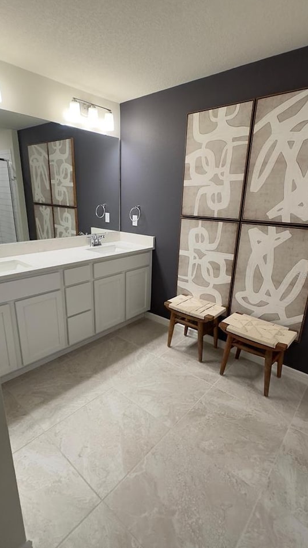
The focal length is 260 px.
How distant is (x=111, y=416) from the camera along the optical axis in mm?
1738

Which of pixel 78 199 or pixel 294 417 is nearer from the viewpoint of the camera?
pixel 294 417

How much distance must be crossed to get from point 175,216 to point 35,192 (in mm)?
1379

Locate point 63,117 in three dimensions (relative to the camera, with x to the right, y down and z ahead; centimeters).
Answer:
(-87, -148, 240)

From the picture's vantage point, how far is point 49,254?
243 centimetres

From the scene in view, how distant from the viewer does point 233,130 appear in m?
2.15

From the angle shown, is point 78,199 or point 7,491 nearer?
point 7,491

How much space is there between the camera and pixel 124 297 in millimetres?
2786

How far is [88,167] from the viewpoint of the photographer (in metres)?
2.81

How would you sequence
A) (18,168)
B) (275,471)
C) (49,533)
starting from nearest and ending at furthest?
(49,533) → (275,471) → (18,168)

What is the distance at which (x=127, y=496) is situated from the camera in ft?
4.18

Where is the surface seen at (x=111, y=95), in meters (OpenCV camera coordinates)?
(-0.44, -1.84, 2.63)

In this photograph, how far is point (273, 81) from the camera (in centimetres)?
192

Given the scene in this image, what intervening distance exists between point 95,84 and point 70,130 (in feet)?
1.52

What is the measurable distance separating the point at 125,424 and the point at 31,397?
747mm

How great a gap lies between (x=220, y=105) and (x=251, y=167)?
24.0 inches

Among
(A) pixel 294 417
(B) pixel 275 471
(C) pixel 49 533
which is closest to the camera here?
(C) pixel 49 533

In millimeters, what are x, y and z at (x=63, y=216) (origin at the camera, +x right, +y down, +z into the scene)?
(-948, -596, 2642)

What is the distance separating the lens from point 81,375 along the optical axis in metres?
2.12

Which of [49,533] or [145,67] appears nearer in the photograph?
[49,533]

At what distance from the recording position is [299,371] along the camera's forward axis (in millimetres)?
2198

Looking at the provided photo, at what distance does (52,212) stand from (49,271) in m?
0.80

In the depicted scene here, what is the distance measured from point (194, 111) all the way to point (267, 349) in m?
2.12
